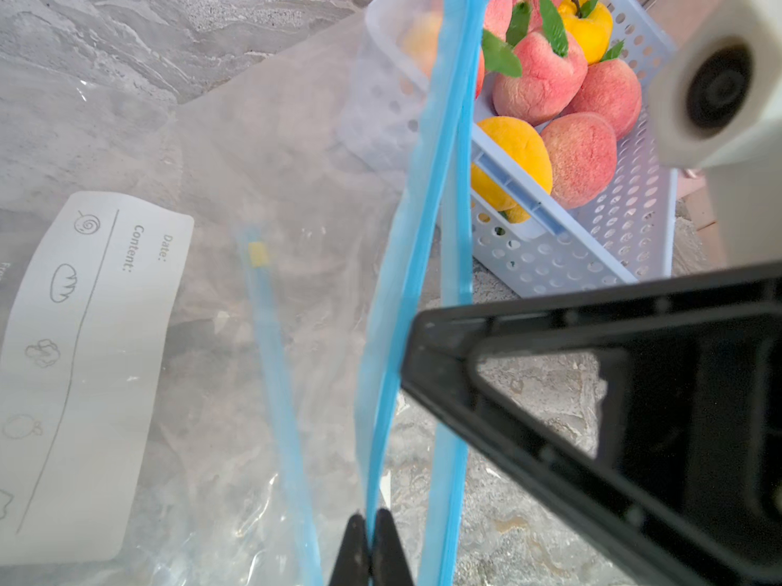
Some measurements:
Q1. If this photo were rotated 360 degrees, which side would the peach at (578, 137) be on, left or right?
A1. right

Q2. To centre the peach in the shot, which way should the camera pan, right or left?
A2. right

